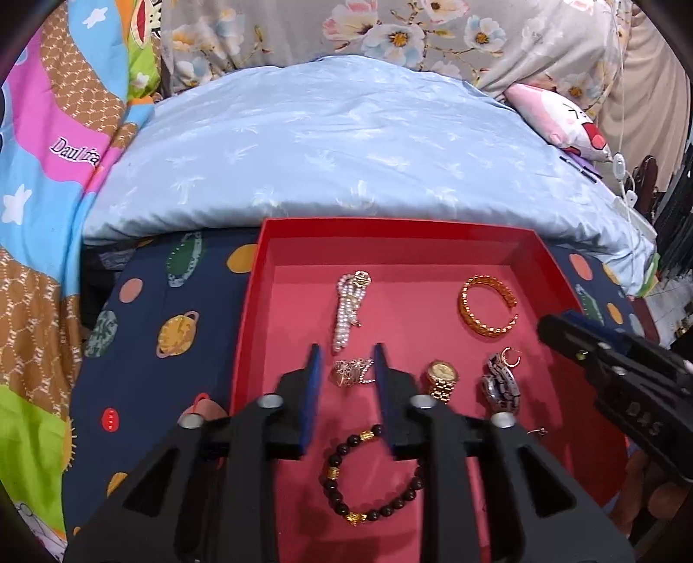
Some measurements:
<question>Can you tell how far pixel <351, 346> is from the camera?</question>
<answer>177 mm</answer>
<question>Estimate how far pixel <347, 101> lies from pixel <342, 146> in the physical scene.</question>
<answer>240 mm</answer>
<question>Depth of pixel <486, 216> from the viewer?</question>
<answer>245 mm</answer>
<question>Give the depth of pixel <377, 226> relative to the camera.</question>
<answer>194 mm</answer>
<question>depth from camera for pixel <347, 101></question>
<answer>442 mm</answer>
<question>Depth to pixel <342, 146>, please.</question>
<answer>296 mm</answer>
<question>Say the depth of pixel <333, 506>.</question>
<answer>108 mm</answer>
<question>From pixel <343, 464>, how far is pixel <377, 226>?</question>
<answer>162 mm</answer>
